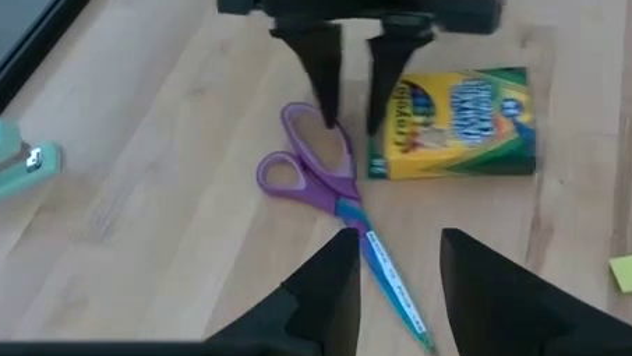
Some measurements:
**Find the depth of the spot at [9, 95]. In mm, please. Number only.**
469

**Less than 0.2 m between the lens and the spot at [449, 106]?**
No.

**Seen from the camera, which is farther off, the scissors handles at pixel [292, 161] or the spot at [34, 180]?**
spot at [34, 180]

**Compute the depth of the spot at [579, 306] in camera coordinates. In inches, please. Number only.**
2.5

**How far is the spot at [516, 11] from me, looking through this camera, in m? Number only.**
0.359

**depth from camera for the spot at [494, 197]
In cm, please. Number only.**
29.0

